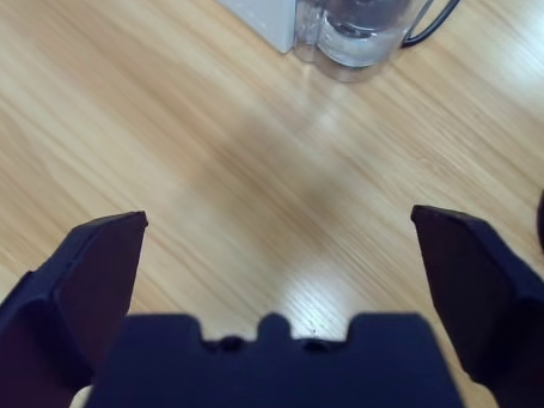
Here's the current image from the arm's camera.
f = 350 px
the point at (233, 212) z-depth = 0.284 m
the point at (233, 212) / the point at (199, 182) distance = 0.037 m
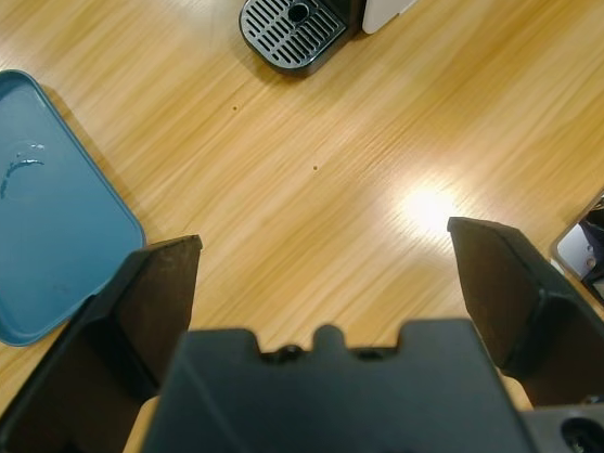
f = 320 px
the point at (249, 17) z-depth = 0.316 m
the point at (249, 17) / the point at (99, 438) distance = 0.342 m
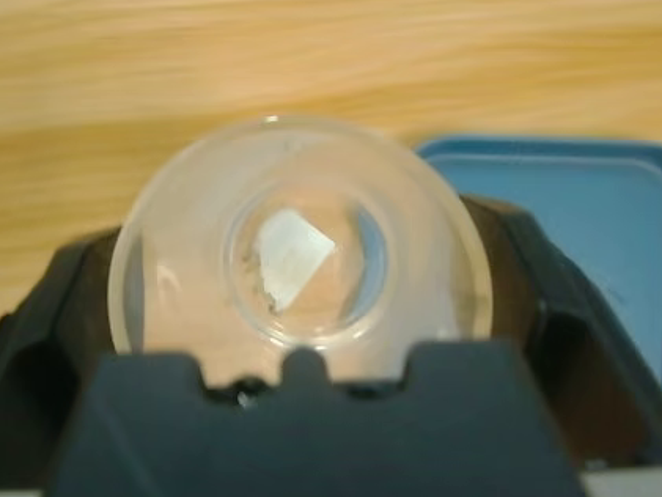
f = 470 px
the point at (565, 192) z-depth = 0.256 m
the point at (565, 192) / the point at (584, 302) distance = 0.196 m
